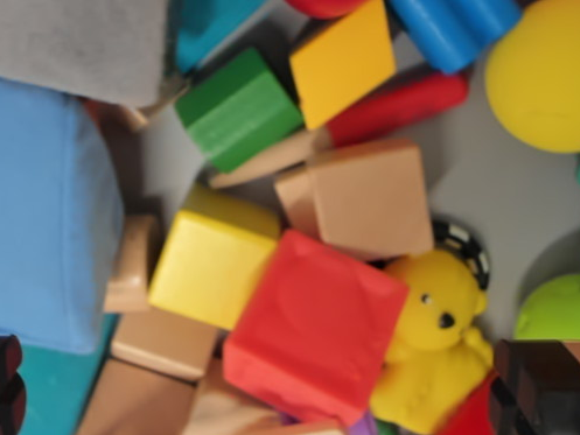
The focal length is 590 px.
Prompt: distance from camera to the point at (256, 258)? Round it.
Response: about 24 cm

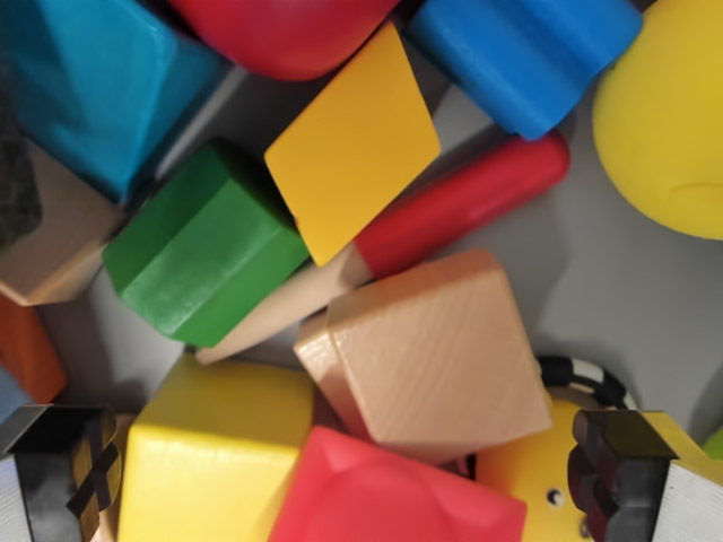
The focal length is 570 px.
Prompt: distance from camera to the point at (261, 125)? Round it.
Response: about 16 cm

